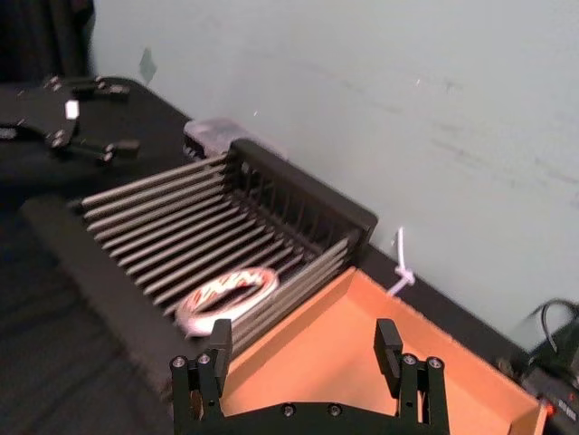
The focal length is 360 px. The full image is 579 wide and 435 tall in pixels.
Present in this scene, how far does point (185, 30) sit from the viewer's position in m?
0.641

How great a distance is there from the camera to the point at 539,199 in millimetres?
340

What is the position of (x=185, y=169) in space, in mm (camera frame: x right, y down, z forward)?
(-124, -63, 414)

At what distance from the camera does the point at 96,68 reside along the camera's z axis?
975 millimetres

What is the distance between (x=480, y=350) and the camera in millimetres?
376

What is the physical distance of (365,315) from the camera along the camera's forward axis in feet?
1.257

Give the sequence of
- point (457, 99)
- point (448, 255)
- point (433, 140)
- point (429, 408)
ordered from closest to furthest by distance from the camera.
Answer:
point (429, 408)
point (457, 99)
point (433, 140)
point (448, 255)

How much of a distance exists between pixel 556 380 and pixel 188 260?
0.371 m

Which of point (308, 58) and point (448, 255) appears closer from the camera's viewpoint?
point (448, 255)

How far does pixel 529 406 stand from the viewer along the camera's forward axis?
0.981 feet

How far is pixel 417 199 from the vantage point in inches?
16.88

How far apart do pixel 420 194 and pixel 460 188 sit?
0.047 metres

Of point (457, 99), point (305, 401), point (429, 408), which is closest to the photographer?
point (429, 408)

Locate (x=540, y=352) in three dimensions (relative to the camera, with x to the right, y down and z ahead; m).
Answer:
(0.266, 0.138, 0.377)

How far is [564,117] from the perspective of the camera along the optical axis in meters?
0.308

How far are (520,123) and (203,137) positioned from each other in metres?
0.417

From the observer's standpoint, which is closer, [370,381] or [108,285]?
[108,285]

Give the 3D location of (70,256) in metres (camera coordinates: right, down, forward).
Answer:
(-0.167, 0.026, 0.266)

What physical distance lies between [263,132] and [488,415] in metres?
0.472

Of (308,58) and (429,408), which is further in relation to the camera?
(308,58)

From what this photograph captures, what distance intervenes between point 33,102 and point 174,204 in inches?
6.64

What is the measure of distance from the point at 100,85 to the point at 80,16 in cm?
68.3

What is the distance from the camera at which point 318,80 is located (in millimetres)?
472
